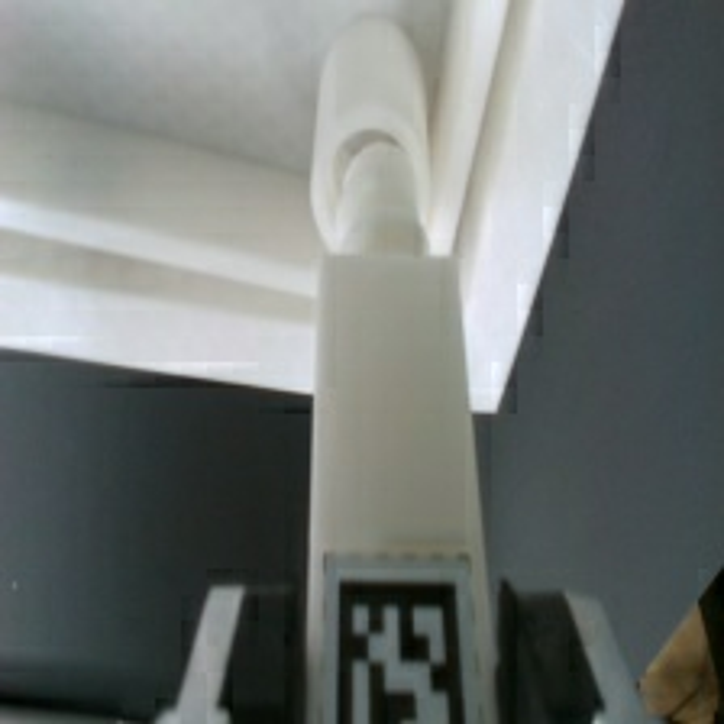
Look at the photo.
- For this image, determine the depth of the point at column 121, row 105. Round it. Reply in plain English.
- Roughly 16 centimetres from the viewpoint.
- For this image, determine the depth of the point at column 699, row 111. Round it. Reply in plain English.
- Roughly 16 centimetres from the viewpoint.
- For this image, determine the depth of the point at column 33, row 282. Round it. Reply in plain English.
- Roughly 16 centimetres from the viewpoint.
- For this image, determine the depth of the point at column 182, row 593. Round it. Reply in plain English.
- Roughly 30 centimetres from the viewpoint.
